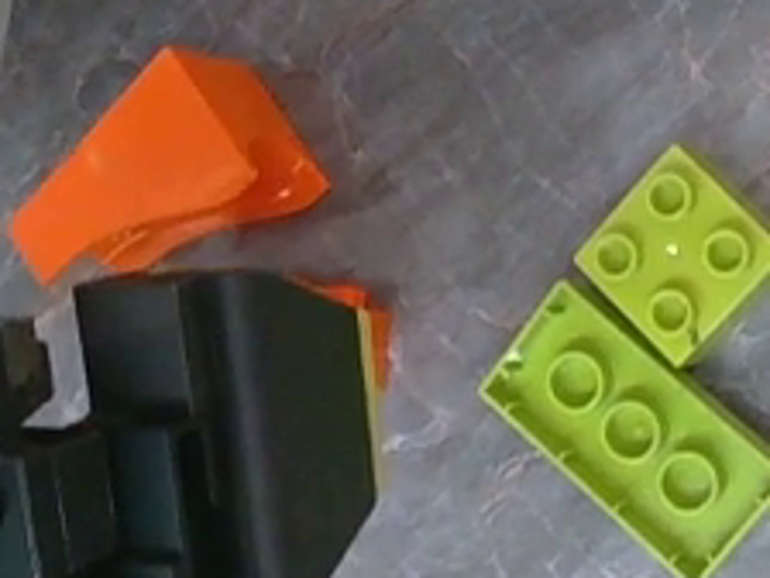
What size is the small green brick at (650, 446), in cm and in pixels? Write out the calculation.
True size: about 6.4 cm
Edges: (523, 332), (745, 532)
Apparent size = sqrt((745 - 523)^2 + (532 - 332)^2) = 299 px
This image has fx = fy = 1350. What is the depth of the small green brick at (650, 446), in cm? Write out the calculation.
Depth = focal length * true size / apparent size = 1350 * 6.4 / 299 = 28.9 cm
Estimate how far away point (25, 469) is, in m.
0.183
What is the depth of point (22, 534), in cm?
18.5
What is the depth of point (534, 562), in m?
0.306
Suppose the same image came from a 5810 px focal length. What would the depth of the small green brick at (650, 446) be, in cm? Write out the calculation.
Depth = focal length * true size / apparent size = 5810 * 6.4 / 299 = 124.4 cm
